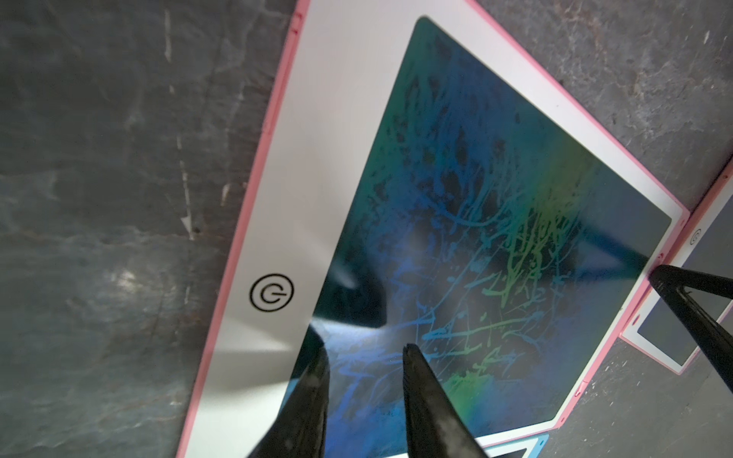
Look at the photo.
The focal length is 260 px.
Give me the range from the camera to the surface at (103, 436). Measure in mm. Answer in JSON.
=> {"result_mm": 76}
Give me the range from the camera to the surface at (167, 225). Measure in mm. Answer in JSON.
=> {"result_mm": 65}
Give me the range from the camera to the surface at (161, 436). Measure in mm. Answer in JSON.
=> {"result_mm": 83}
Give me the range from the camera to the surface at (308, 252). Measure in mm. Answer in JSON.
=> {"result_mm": 79}
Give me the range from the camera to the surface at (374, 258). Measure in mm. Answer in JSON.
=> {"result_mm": 89}
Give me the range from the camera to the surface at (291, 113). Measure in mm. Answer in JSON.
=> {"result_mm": 66}
